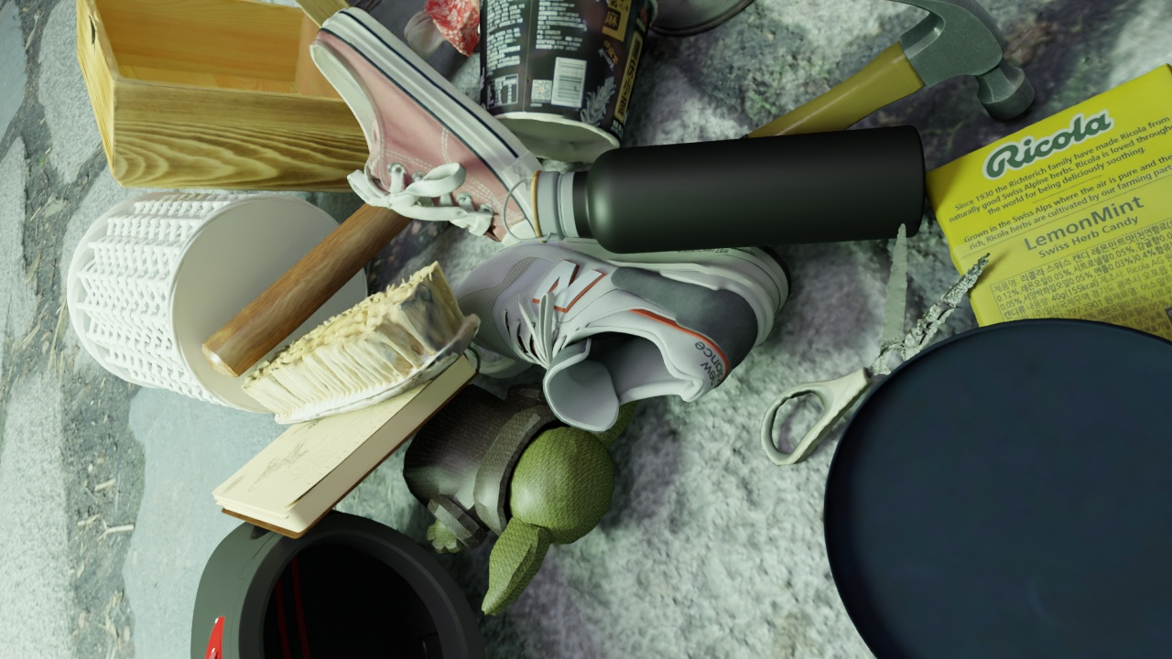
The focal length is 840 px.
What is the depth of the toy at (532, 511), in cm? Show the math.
Opposite edges: (403, 476), (615, 476)
Actual size across the view ≈ 14.2 cm
Apparent size = 615 - 403 = 212 px
Distance from the camera = focal length × actual size / apparent size = 840 × 14.2 / 212 = 56.3 cm
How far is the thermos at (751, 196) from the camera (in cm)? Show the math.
Opposite edges: (532, 204), (924, 180)
Actual size across the view ≈ 22.3 cm
Apparent size = √((924 - 532)² + (204 - 180)²) = 393 px
Distance from the camera = focal length × actual size / apparent size = 840 × 22.3 / 393 = 47.7 cm
